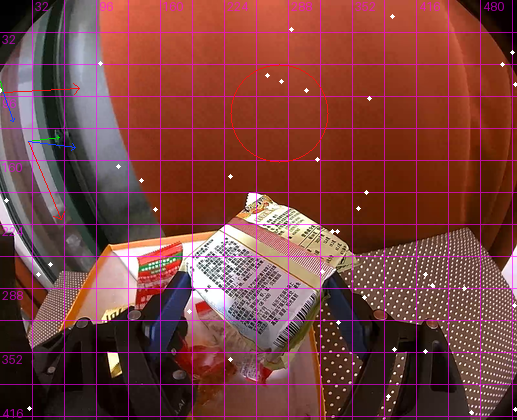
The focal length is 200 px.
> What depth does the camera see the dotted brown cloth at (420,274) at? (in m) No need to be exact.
The dotted brown cloth at (420,274) sits 0.24 m from the camera.
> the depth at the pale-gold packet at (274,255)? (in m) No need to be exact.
The depth of the pale-gold packet at (274,255) is 0.10 m.
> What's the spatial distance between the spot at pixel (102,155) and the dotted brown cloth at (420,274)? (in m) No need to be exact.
In the real scene, the spot at pixel (102,155) and the dotted brown cloth at (420,274) are separated by 0.73 m, point to point.
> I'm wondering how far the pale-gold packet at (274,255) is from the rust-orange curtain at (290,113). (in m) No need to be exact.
Between the rust-orange curtain at (290,113) and the pale-gold packet at (274,255), the distance is 0.15 m.
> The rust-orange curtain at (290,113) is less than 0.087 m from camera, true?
No
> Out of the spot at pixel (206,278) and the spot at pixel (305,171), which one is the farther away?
Of the spot at pixel (206,278) and the spot at pixel (305,171), the one farther from the camera is the spot at pixel (305,171).
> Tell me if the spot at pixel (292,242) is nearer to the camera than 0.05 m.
No
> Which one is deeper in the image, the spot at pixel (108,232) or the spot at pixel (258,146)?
Between the spot at pixel (108,232) and the spot at pixel (258,146), the one that lies farther from the camera is the spot at pixel (108,232).
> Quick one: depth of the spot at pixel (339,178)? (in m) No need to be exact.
The z-distance from the camera to the spot at pixel (339,178) is 0.23 m.
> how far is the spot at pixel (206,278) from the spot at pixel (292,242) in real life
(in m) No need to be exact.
The vector from the spot at pixel (292,242) to the spot at pixel (206,278) has a length of 0.05 m.
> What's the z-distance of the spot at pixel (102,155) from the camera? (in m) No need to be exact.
The estimated depth of the spot at pixel (102,155) from the camera is 0.38 m.
